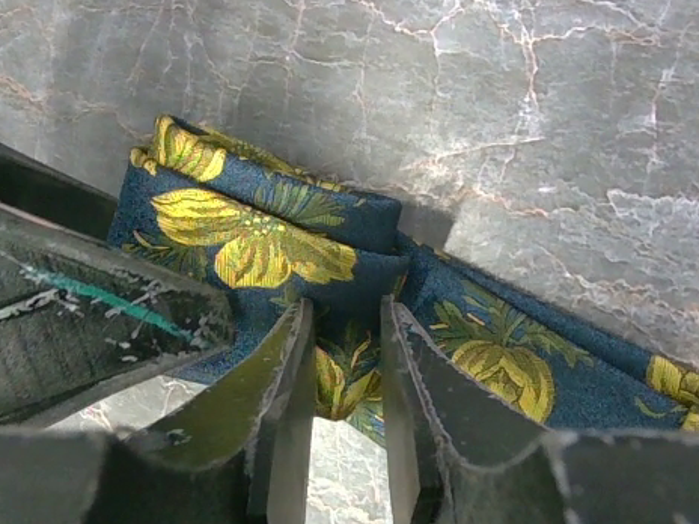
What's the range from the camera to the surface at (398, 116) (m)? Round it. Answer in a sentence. The surface at (398, 116) has a depth from the camera of 0.17 m.
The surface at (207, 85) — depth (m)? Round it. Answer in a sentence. The surface at (207, 85) has a depth from the camera of 0.19 m.
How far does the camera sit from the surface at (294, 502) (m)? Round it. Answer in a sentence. Relative to the camera, the surface at (294, 502) sits at a depth of 0.10 m.
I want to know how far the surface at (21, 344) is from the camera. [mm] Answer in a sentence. From the viewpoint of this photo, the surface at (21, 344) is 127 mm away.
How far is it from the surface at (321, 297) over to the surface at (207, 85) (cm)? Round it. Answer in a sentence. The surface at (207, 85) lies at a distance from the surface at (321, 297) of about 9 cm.
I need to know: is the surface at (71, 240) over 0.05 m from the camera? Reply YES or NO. YES.
